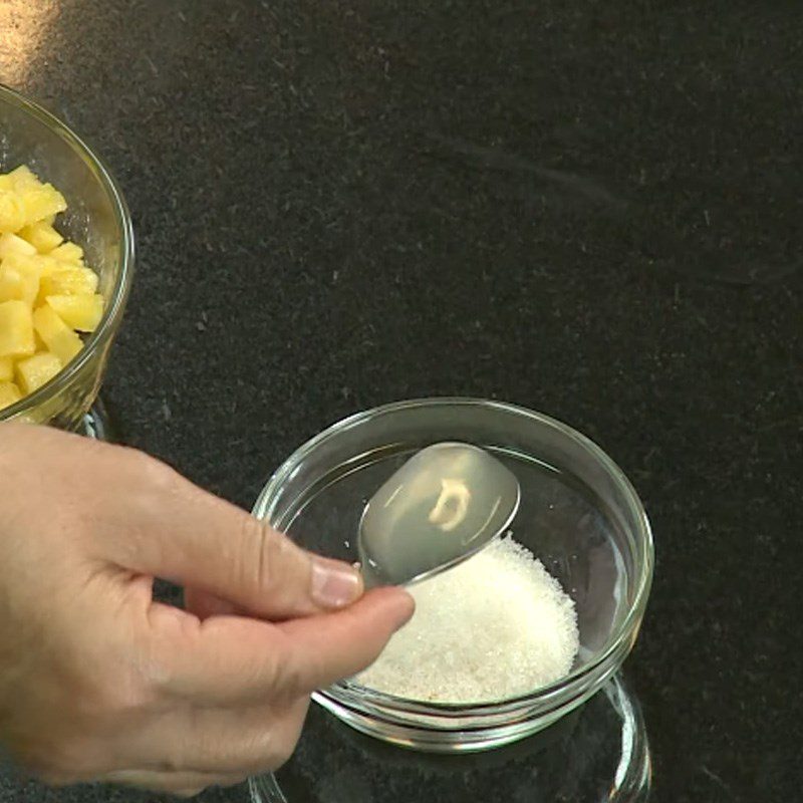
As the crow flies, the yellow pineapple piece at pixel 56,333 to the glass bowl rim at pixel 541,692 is 18.1cm.
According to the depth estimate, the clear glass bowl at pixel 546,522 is 65.6cm from the camera.
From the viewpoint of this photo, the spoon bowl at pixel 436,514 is 62.7cm away.
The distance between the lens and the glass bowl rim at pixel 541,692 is 58.5cm.
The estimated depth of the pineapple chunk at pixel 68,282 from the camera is 66.9cm.
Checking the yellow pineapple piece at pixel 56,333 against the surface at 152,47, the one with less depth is the yellow pineapple piece at pixel 56,333.
